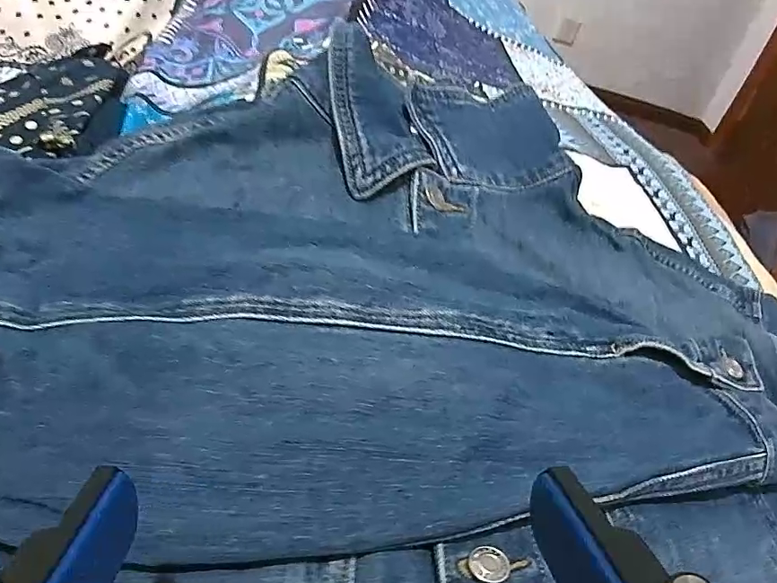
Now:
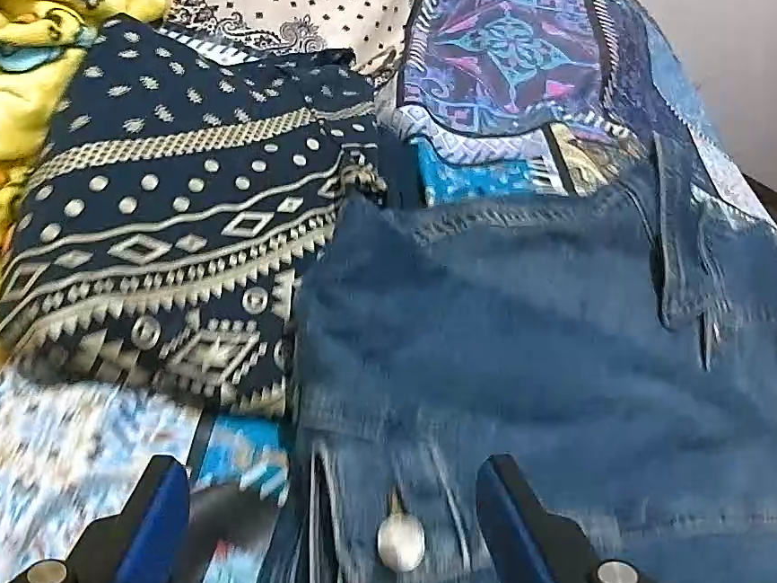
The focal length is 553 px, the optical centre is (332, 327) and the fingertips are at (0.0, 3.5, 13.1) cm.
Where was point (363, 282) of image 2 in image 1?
[5, 212]
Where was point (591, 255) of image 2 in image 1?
[256, 149]
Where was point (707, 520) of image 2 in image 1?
[342, 361]
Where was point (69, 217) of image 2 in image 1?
out of view
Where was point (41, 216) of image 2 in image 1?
out of view
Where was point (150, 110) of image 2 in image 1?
out of view
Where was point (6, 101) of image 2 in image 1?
out of view
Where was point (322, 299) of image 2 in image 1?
out of view
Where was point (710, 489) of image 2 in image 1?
[360, 334]
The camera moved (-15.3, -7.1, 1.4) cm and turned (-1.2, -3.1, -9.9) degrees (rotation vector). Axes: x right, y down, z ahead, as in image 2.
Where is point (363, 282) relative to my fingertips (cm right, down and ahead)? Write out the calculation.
In image 1: (5, 212)
Lens distortion: too large to triangulate
Depth by eye ≈ 23.5 cm
Right of the camera = (x − centre x) × depth ÷ focal length = (363 − 332) × 23.5 ÷ 553 = 1.3 cm
Down from the camera = (y − centre y) × depth ÷ focal length = (282 − 327) × 23.5 ÷ 553 = -1.9 cm
From the fingertips = (right, down, depth) − fingertips = (1.3, -1.9, 23.5) − (0.0, 3.5, 13.1) = (1.3, -5.4, 10.4) cm
Between the fingers? no
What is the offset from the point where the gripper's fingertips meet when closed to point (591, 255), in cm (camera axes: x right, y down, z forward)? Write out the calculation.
In image 1: (256, 149)
Lens distortion: too large to triangulate
Depth by eye ≈ 28.0 cm
Right of the camera ≈ 14.3 cm
Down from the camera ≈ -4.0 cm
From the fingertips = (right, down, depth) − fingertips = (14.3, -4.0, 28.0) − (0.0, 3.5, 13.1) = (14.3, -7.5, 14.9) cm
Between the fingers? no
